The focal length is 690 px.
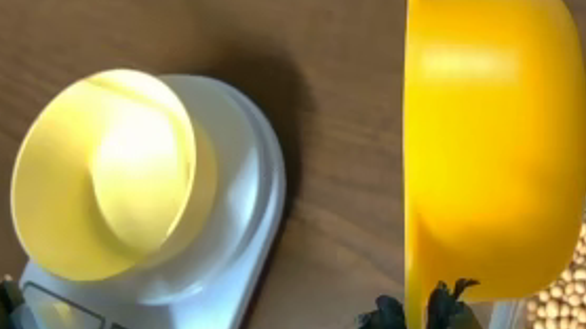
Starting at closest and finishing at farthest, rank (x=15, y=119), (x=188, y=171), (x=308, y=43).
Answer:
(x=188, y=171), (x=308, y=43), (x=15, y=119)

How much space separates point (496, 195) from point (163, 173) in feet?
1.13

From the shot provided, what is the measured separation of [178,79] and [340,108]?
105 millimetres

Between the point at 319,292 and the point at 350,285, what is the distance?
20 mm

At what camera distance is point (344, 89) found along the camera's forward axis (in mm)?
444

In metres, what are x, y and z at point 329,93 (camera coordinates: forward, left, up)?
(0.447, -0.025, 0.046)

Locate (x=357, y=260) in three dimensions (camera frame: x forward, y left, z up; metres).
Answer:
(0.415, -0.040, -0.057)

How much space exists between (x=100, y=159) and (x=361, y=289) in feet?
0.59

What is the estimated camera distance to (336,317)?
1.351ft

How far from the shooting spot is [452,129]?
9.4cm

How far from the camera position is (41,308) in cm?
33.0

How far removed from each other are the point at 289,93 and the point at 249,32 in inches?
2.28

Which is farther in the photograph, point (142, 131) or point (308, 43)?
point (308, 43)

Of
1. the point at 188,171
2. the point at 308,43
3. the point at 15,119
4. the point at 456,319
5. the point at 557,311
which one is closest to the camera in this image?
the point at 456,319

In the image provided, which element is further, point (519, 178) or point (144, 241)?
point (144, 241)

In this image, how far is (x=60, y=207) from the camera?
0.43 meters

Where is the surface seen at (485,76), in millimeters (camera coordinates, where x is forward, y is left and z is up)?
(93, -27, 12)

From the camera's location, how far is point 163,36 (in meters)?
0.51

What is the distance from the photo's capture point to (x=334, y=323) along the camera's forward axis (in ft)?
1.35

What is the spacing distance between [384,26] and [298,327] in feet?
0.65

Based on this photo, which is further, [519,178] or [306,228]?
[306,228]

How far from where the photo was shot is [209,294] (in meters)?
0.42

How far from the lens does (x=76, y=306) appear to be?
458 mm
